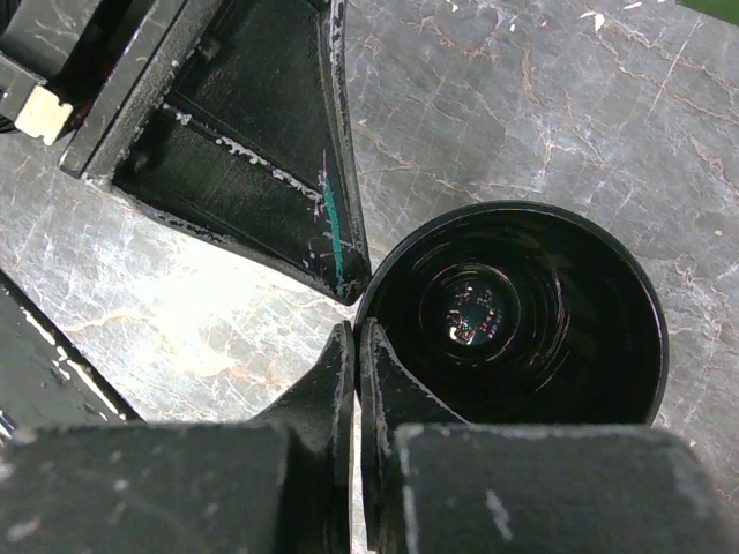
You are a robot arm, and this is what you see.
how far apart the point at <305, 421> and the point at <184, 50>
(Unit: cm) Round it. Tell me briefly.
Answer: About 8 cm.
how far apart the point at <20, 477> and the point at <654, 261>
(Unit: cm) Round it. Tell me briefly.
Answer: About 28 cm.
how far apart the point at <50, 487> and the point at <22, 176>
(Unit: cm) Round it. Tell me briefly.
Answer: About 33 cm.
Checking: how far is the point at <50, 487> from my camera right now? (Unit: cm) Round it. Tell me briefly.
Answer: It's roughly 3 cm from the lens.
